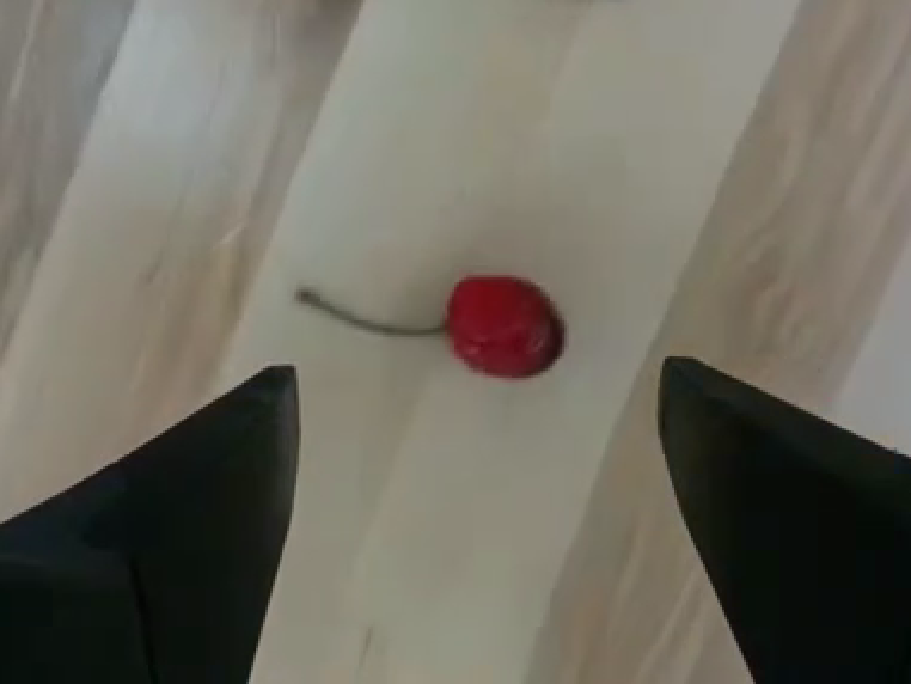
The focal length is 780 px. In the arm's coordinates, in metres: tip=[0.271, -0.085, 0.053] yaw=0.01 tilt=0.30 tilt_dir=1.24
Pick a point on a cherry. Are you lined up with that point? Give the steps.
Cherry: pixel (503, 324)
Where the gripper would land: (422, 330)
Gap right in the image ≈ 0.014 m
Gap up in the image ≈ 0.003 m
Image right, in the arm's axes = (cos(yaw), sin(yaw)) = (cos(0.01), sin(0.01)) = (1.000, 0.010)
Image up, in the arm's axes = (-sin(yaw), cos(yaw)) = (-0.010, 1.000)
Move = gap right × image right + gap up × image up = 0.014 × (1.000, 0.010) + 0.003 × (-0.010, 1.000) = (0.014, 0.003) m
Target = tip + move = (0.271, -0.085) + (0.014, 0.003) = (0.285, -0.082) m
Distance to move = √(0.014² + 0.003²) = 0.014 m
Lined up (within 0.02 m)? 0.014 < 0.02, so yes
